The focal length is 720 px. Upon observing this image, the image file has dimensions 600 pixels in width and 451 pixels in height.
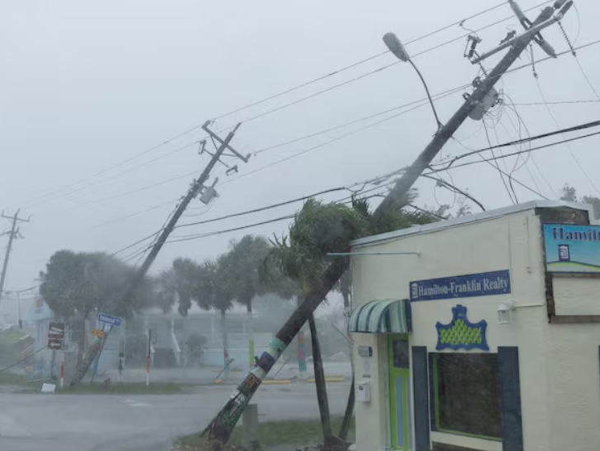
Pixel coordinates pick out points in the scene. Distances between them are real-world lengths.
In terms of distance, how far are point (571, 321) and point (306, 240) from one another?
17.8 ft

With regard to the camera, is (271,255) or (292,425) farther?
(292,425)

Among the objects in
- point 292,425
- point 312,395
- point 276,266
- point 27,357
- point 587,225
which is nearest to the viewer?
point 587,225

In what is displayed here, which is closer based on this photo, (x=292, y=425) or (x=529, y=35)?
(x=529, y=35)

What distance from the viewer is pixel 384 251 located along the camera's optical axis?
1258 cm

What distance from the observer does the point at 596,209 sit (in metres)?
20.0

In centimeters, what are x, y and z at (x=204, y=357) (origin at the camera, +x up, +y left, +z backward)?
(-834, 607, -4545)

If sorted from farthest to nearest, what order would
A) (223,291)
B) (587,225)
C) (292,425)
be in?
(223,291) → (292,425) → (587,225)

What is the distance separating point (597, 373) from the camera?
9510 mm

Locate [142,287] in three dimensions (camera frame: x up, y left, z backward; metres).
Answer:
(-2.67, 6.80, -30.99)

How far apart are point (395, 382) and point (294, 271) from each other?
9.33ft

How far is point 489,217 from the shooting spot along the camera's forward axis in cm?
1028

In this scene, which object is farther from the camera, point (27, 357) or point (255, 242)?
point (27, 357)

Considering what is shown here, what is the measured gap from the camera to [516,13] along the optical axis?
1335cm

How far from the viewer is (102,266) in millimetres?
31319

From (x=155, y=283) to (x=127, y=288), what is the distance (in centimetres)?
145

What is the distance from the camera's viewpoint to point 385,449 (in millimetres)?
12245

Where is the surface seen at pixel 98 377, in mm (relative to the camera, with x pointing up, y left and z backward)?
(-7691, 10217, -36128)

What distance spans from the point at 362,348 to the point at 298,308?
1752 mm

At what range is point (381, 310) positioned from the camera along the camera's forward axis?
11727 millimetres

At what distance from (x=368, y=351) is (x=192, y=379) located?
87.3 feet

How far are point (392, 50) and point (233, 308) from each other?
89.8ft

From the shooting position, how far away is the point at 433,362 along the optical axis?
37.4ft
